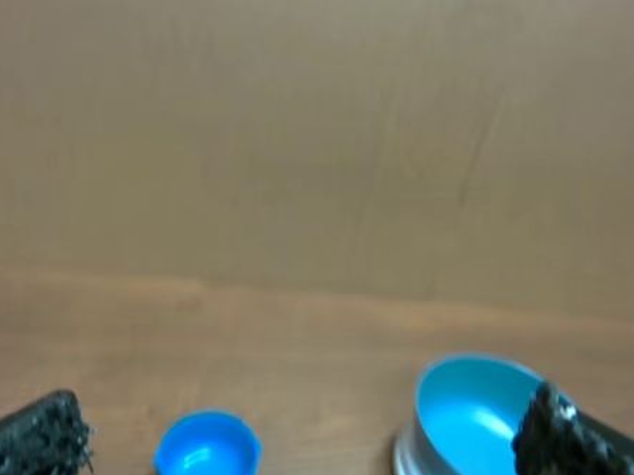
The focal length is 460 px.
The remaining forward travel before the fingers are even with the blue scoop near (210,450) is 24.9 centimeters.
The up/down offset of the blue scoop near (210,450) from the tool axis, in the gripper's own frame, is 30.0 centimeters down.
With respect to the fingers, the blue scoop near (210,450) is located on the left.
